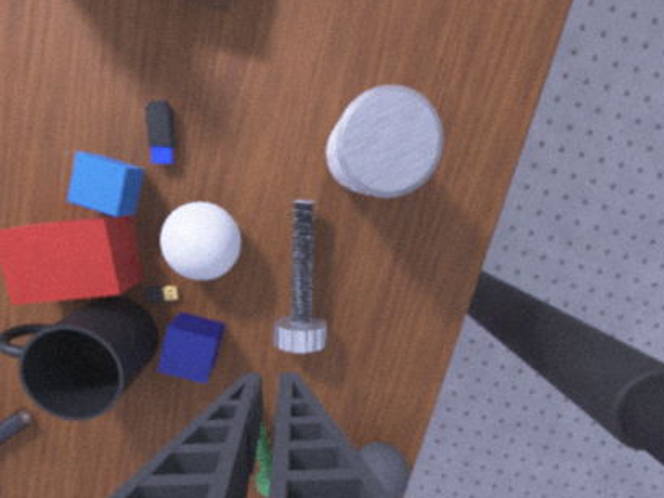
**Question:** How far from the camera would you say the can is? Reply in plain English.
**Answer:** It's about 0.267 m away.

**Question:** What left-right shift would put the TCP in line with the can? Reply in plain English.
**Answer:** 0.060 m right or so.

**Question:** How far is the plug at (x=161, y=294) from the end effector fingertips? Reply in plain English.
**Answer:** Distance is 0.307 m.

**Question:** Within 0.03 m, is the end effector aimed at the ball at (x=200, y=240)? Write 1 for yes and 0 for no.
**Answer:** 0

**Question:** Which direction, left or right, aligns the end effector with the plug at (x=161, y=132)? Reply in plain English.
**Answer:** Left, as far as I can tell.

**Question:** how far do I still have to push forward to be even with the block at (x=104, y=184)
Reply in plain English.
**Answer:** Estimated 0.247 m.

